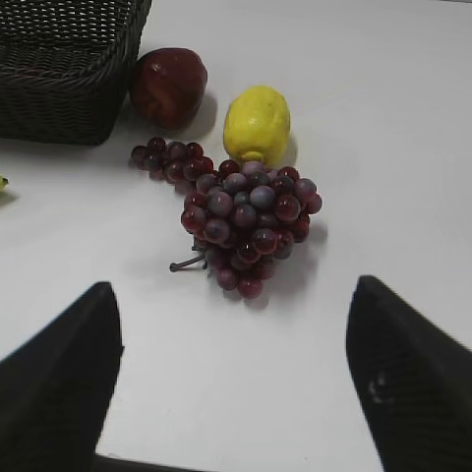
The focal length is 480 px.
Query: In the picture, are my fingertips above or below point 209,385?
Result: Above.
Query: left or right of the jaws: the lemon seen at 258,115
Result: Right.
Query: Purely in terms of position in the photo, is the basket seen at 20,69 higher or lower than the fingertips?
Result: Higher.
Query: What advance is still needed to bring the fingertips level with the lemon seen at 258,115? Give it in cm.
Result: Roughly 31.6 cm.
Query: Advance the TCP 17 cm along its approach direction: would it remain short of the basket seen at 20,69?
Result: Yep.
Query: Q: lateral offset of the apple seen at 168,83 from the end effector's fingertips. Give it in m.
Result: 0.056 m left.
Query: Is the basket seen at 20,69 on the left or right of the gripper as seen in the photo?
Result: Left.
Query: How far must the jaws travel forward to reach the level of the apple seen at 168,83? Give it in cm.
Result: Roughly 35.5 cm.
